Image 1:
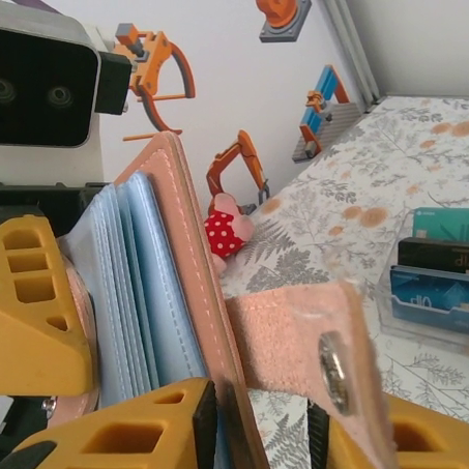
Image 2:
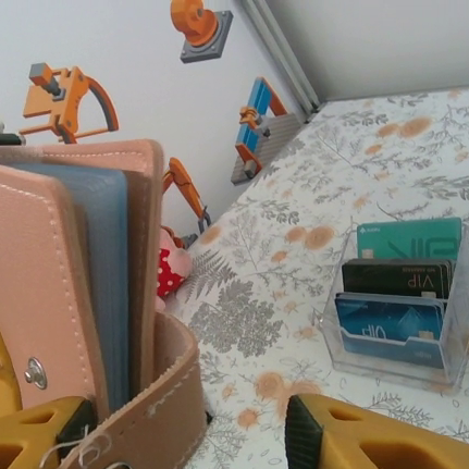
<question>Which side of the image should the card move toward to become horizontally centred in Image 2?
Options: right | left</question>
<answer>left</answer>
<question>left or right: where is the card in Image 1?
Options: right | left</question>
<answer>right</answer>
